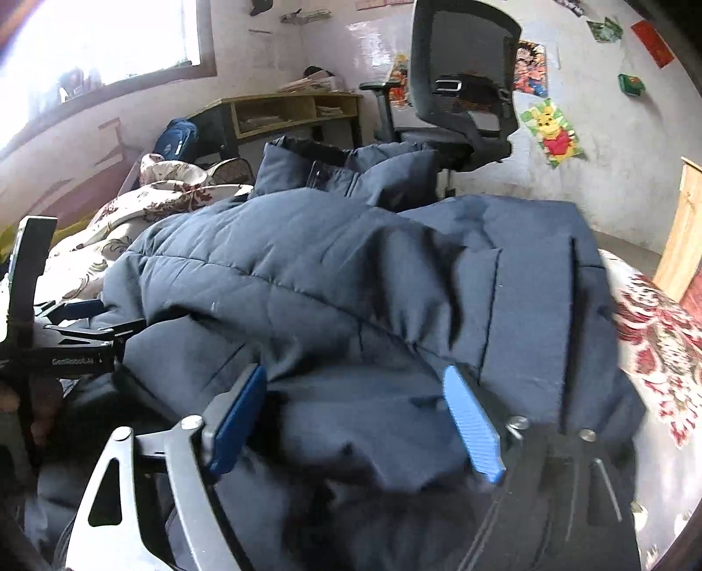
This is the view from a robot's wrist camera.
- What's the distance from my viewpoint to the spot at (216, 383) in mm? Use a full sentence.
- The spot at (216, 383) has a depth from the camera of 111 millimeters.
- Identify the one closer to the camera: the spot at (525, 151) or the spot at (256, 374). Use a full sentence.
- Of the spot at (525, 151) and the spot at (256, 374), nearest the camera position is the spot at (256, 374).
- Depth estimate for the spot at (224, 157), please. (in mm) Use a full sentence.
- Relative to the camera, the spot at (224, 157) sits at a depth of 724 millimeters.
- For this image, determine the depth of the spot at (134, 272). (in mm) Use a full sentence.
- In camera coordinates, the spot at (134, 272) has a depth of 198 millimeters.
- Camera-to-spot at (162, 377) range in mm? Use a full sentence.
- The distance from the camera to the spot at (162, 377) is 107 millimeters.
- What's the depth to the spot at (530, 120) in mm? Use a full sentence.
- Looking through the camera, the spot at (530, 120) is about 1054 millimeters away.
